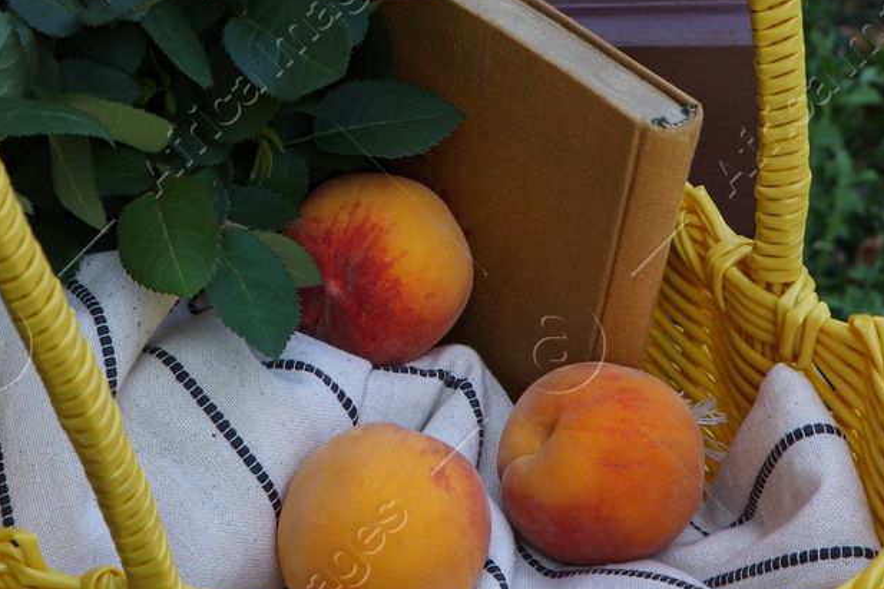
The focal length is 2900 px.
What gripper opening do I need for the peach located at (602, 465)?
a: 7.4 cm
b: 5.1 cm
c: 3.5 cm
a

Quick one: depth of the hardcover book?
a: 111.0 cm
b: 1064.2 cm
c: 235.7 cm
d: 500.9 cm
a

